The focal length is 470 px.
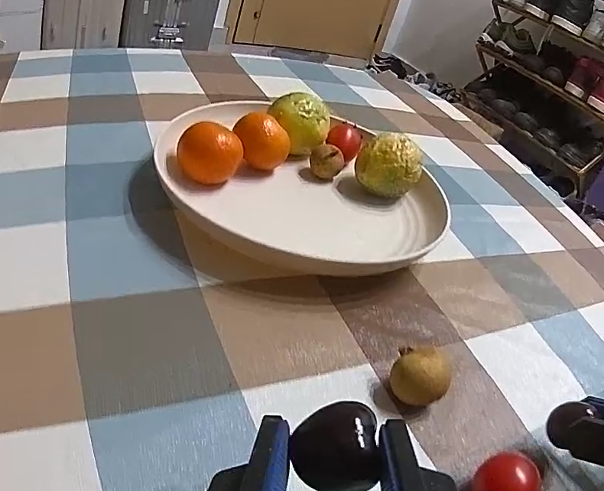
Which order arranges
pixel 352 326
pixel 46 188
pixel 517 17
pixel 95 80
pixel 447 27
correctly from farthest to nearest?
pixel 447 27 > pixel 517 17 > pixel 95 80 > pixel 46 188 > pixel 352 326

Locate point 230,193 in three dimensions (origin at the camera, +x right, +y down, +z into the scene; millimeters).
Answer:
(-45, -33, 296)

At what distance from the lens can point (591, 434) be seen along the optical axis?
6.44 inches

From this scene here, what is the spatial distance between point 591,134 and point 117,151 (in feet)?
5.809

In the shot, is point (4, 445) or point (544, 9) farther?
point (544, 9)

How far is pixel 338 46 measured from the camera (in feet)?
8.684

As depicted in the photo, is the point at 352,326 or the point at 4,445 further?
the point at 352,326

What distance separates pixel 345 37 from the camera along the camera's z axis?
2629 millimetres

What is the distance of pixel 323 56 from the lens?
2.578 meters

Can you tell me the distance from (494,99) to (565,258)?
1621 millimetres

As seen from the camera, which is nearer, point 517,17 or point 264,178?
point 264,178

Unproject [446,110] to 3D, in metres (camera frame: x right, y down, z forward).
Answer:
(0.198, -0.193, 0.618)

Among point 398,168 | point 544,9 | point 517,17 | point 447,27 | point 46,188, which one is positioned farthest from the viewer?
point 447,27

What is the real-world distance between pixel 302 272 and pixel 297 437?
13.3cm

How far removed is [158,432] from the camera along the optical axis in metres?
0.163

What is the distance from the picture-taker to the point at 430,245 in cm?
27.1

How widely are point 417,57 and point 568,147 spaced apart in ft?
4.354

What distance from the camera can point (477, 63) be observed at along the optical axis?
2179mm

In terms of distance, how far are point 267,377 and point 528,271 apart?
0.238 metres

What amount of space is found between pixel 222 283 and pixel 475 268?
0.591 feet

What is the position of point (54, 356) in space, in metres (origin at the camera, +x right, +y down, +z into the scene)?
(-0.106, 0.044, 0.176)

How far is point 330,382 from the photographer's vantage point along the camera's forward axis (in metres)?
0.204

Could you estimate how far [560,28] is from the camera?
4.642ft
